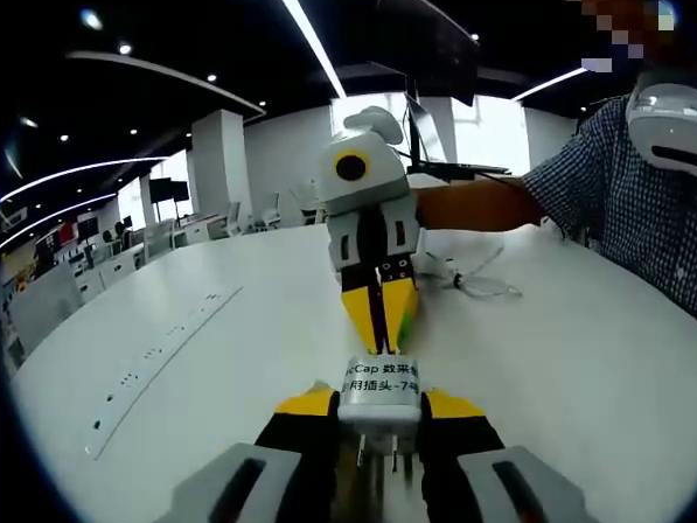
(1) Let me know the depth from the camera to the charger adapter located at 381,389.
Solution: 0.3 feet.
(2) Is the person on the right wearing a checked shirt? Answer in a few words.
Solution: Yes, a checked shirt.
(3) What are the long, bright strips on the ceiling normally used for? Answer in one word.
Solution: Lighting
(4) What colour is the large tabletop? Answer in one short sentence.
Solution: The tabletop is white.
